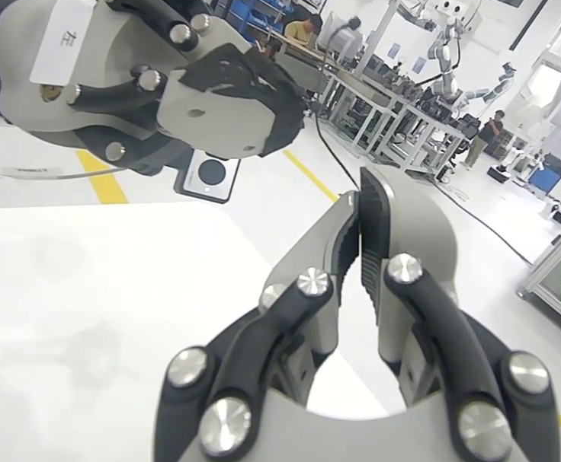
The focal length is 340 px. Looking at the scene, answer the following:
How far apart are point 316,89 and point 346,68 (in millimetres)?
489

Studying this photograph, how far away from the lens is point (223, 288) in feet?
1.745

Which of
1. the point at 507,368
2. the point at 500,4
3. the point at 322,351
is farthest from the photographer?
the point at 500,4

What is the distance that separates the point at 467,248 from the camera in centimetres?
292.8

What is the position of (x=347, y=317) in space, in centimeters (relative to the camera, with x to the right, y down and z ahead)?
(34.1, 41.2, 168.0)

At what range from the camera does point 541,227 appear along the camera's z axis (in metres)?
4.512

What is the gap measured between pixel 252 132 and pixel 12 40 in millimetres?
99

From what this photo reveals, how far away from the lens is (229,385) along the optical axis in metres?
0.070

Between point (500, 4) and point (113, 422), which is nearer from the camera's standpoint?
point (113, 422)

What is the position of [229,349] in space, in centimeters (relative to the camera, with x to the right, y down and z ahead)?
(-0.9, 2.4, 7.7)

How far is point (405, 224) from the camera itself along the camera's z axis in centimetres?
9.2

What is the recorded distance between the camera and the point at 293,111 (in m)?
0.136

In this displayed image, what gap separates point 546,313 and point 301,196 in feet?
7.343

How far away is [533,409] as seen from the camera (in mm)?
57

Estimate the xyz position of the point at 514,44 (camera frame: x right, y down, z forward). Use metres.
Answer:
(3.832, -3.081, 4.553)

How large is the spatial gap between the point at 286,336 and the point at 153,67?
12.7cm

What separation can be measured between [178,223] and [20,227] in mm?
183

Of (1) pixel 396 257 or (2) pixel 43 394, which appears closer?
(1) pixel 396 257

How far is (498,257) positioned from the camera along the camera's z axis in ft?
10.148

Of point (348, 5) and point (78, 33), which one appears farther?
point (348, 5)

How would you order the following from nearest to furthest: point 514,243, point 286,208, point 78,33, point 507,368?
point 507,368, point 78,33, point 286,208, point 514,243

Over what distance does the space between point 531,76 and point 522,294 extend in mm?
4237

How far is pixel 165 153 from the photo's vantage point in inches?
6.18
